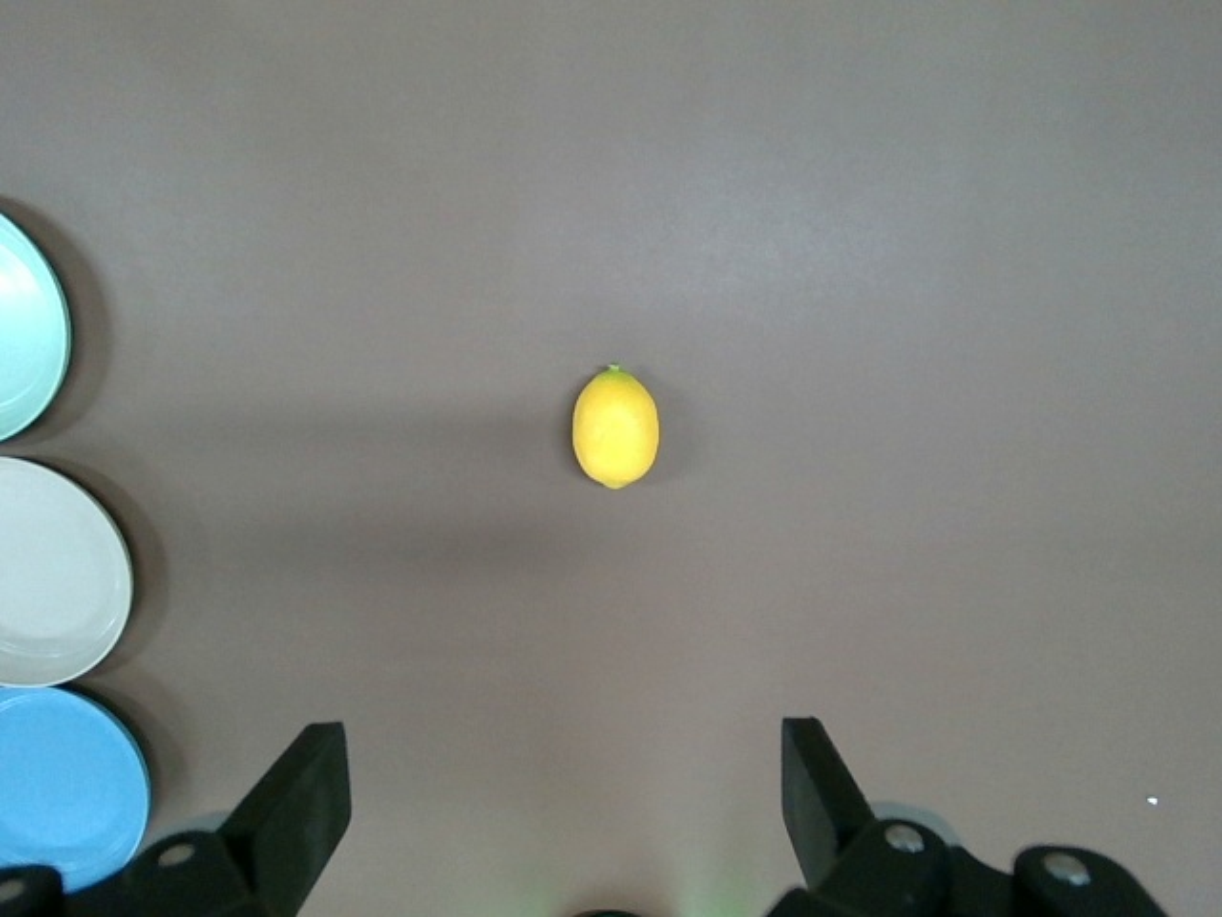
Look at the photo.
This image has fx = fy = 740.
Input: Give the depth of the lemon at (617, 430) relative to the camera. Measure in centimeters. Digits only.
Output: 50.9
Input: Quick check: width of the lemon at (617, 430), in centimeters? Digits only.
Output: 5.9
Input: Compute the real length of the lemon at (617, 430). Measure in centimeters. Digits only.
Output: 8.7
